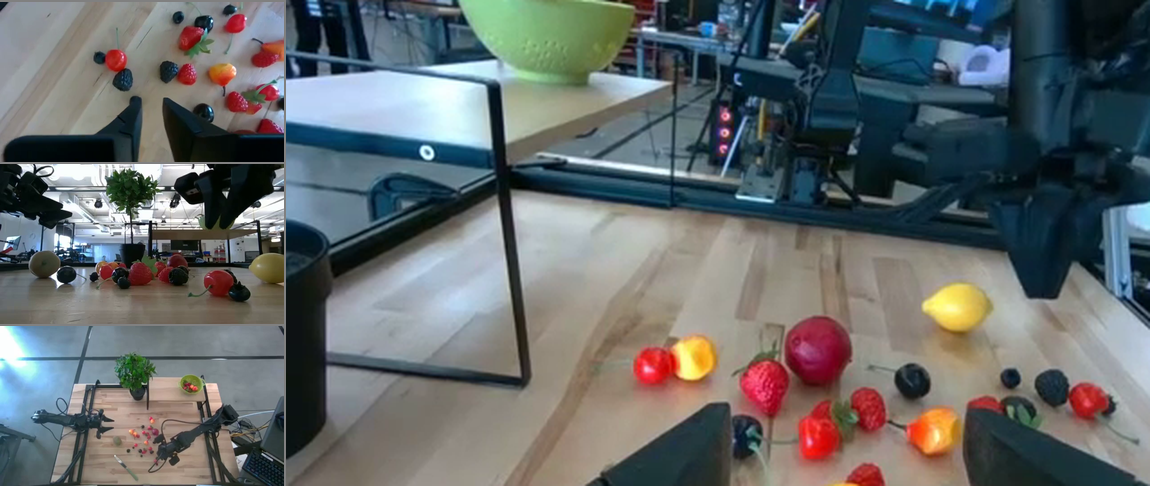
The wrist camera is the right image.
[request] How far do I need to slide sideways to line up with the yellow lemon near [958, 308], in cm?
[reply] The TCP must translate sideways to align with the yellow lemon near [958, 308], by 13.1 cm to the right.
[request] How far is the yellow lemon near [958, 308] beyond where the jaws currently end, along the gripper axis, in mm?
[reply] The along-axis distance from the fingertips to the yellow lemon near [958, 308] works out to 397 mm.
